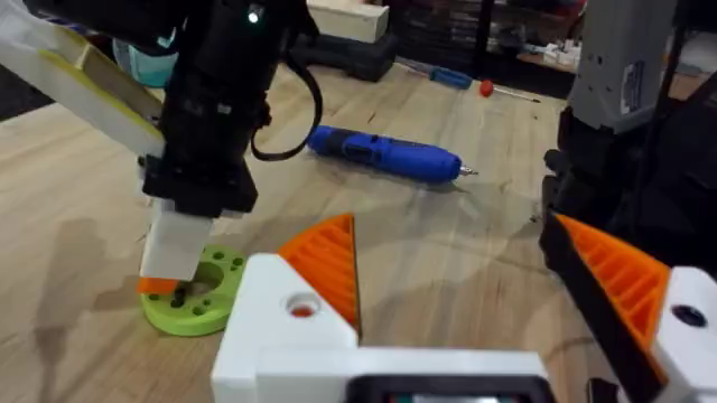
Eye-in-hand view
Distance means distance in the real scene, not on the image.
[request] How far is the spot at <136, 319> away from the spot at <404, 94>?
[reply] 623 millimeters
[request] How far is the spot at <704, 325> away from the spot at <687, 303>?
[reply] 6 millimeters
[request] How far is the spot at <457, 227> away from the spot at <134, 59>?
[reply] 577 millimeters
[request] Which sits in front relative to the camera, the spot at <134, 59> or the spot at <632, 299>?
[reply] the spot at <632, 299>
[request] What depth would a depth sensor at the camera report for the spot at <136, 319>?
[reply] 317 millimeters
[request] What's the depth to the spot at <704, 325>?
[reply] 103 millimeters
